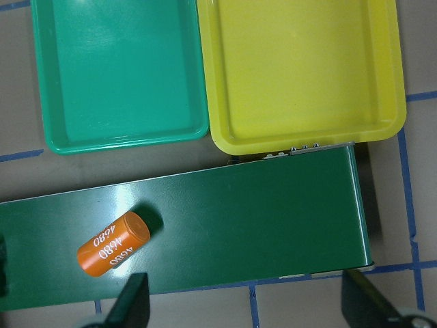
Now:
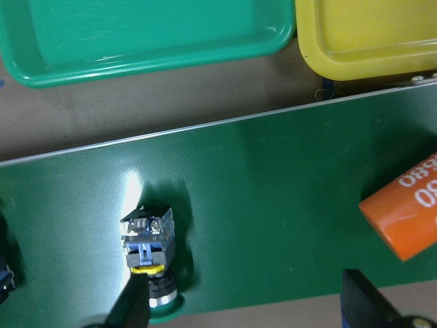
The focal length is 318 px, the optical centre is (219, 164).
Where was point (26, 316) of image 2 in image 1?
[38, 296]
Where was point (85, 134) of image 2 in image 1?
[88, 183]
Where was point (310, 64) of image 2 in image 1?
[218, 145]
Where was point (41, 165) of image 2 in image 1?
[60, 199]
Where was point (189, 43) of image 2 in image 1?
[154, 131]
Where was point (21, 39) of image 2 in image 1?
[57, 127]
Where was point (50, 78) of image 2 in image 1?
[71, 149]
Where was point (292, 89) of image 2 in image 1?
[214, 159]
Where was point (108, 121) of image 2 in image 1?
[103, 175]
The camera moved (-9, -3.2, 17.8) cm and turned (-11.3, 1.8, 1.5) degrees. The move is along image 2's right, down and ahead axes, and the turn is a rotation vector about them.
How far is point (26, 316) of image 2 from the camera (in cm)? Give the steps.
In image 1: (38, 296)
Lens distortion: small
Corrected for the turn = (38, 296) rotated by (11.3, -1.8, -1.5) degrees = (39, 233)
Shift in y = 233 - 316 = -83 px
Pixels from centre = 233 - 164 = 69 px
Depth = (focal length * move down - pixels from centre * move ahead) / shift = (318 * (-3.2) - 69 * 17.8) / (-83) = (-1017.6 - 1228.2) / (-83) = -2245.8 / (-83) = 27.1 cm
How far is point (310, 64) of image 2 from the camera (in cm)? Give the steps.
In image 1: (218, 145)
Lens distortion: small
Corrected for the turn = (218, 145) rotated by (11.3, -1.8, -1.5) degrees = (206, 81)
Shift in x = 206 - 310 = -104 px
Pixels from centre = 206 - 219 = -13 px
Depth = (focal length * move right - pixels from centre * move ahead) / shift = (318 * (-9) - (-13) * 17.8) / (-104) = (-2862 - (-231.4)) / (-104) = -2630.6 / (-104) = 25.3 cm
